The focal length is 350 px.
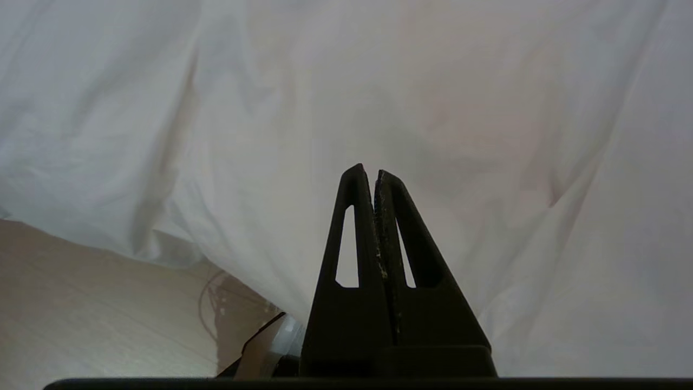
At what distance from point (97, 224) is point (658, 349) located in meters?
0.53

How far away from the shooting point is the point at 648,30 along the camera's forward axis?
257mm

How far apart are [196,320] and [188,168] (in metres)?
0.95

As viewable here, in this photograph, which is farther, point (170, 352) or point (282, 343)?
point (170, 352)

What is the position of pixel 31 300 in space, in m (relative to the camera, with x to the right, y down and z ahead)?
(-1.263, 0.418, 1.379)

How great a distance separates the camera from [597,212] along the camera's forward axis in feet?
0.83

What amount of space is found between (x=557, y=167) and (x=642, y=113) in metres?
0.07

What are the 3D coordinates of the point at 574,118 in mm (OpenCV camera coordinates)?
(168, -57, 262)

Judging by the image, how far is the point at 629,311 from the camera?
25.4 cm

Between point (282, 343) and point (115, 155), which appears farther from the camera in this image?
point (282, 343)

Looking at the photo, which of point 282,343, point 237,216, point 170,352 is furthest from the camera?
point 170,352

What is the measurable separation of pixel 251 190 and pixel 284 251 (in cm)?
6.2

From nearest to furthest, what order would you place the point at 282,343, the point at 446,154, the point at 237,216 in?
1. the point at 446,154
2. the point at 237,216
3. the point at 282,343

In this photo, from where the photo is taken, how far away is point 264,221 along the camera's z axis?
314 millimetres

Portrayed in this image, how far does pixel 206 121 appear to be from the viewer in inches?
13.36

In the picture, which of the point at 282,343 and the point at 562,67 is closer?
the point at 562,67

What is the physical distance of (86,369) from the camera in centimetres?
128.4

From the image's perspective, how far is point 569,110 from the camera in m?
0.26

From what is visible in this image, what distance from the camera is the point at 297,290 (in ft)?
0.99

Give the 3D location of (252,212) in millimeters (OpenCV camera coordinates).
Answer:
(-88, 15, 317)

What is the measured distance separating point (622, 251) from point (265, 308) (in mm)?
959

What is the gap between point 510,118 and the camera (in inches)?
10.16

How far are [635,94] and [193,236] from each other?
405 millimetres
